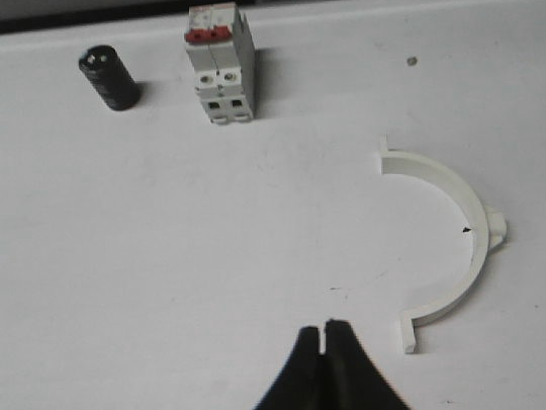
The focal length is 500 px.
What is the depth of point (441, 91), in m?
0.40
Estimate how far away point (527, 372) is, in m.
0.29
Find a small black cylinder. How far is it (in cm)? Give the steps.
Location: (99, 64)
Opposite edges: (95, 87), (124, 68)
Size in pixels = √((124 − 95)² + (87 − 68)²) = 35 px
Physical size ≈ 2.7 cm
Depth = focal length × physical size / size in pixels = 500 × 2.7 / 35 = 38.6 cm
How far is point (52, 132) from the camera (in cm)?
41.4
